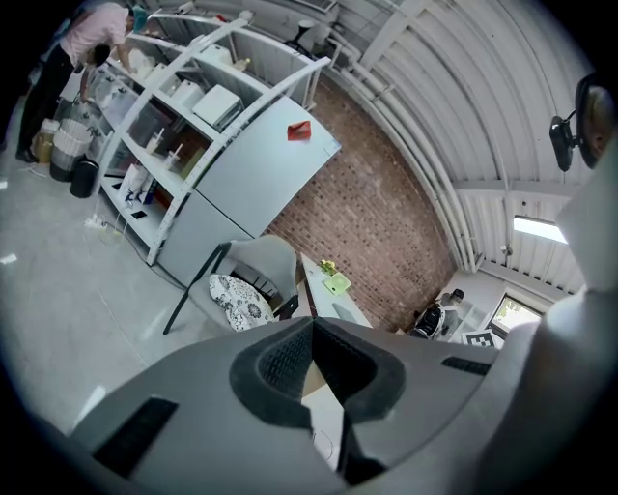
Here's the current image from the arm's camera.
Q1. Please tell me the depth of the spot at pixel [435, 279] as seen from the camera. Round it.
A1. The depth is 235 centimeters.

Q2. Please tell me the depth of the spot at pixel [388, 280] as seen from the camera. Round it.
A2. The depth is 204 centimeters.

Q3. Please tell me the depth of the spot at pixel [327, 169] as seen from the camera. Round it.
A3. The depth is 151 centimeters.

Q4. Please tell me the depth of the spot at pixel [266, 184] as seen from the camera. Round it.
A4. The depth is 86 centimeters.

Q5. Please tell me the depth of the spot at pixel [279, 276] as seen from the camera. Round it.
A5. The depth is 97 centimeters.

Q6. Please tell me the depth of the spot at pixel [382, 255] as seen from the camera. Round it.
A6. The depth is 191 centimeters.

